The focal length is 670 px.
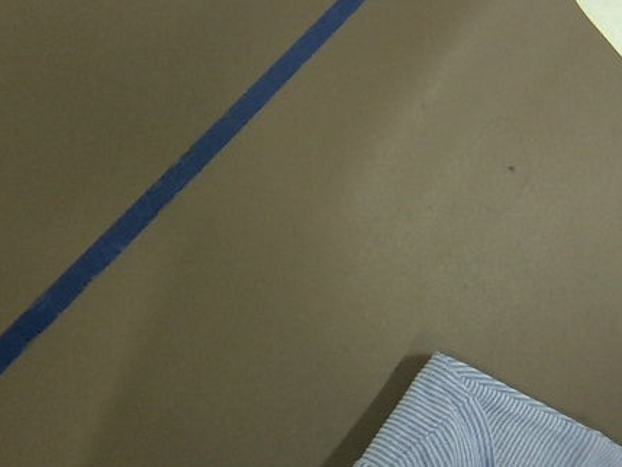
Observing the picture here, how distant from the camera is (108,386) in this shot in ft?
0.842

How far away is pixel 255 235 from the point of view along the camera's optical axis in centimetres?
29.1

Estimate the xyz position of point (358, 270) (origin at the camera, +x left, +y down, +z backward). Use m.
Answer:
(-0.022, 0.017, -0.309)

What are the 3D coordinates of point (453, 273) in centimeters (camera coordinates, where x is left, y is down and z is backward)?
(-6.9, 1.9, -33.0)

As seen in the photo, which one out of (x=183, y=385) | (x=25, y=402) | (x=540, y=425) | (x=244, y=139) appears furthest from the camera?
(x=540, y=425)

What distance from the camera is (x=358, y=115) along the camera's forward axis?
322 mm

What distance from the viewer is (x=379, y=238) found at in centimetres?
31.6

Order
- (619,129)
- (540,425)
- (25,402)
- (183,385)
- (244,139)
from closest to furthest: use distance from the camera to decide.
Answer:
(25,402), (183,385), (244,139), (540,425), (619,129)

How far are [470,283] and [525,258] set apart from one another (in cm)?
3.8

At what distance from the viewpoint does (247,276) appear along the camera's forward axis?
0.940 feet

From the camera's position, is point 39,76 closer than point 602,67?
Yes

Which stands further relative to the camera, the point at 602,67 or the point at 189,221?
the point at 602,67

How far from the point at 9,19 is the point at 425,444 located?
0.251 meters

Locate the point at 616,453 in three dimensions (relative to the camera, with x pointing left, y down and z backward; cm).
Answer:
(-15.5, 11.2, -34.9)

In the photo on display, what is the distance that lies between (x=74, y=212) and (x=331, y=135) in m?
0.120

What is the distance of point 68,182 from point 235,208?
69 millimetres

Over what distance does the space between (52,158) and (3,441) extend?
106mm

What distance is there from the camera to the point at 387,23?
33.7 cm

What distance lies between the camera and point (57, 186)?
0.261m

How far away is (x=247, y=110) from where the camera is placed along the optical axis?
299 millimetres

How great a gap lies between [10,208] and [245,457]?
0.439 feet

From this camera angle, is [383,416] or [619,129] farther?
[619,129]

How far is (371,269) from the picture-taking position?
31.2 centimetres
